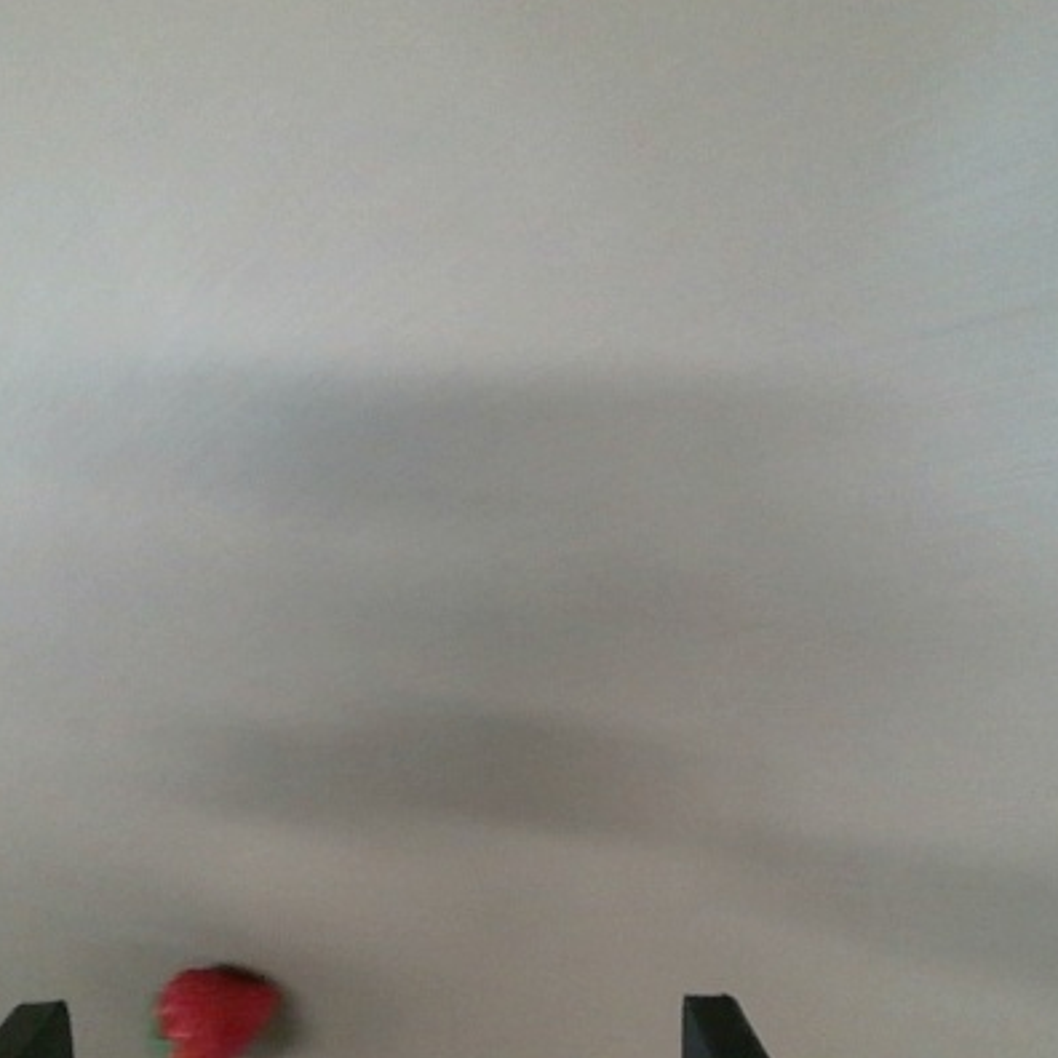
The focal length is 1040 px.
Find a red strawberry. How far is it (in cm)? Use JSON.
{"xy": [212, 1008], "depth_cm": 30.4}
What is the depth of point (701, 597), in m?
0.25
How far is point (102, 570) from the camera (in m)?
0.30
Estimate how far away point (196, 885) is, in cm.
31.6
